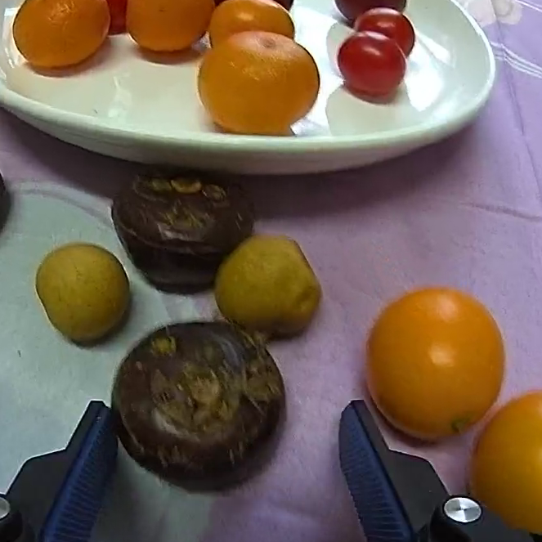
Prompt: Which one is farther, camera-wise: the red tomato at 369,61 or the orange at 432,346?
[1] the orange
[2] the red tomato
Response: 2

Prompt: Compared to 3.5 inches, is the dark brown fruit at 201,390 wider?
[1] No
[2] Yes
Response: 1

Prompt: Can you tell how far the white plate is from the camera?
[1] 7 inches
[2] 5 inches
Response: 1

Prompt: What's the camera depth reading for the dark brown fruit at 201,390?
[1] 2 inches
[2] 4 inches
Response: 2

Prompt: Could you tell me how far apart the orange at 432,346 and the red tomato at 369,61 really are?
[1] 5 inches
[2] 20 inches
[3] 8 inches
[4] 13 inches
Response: 1

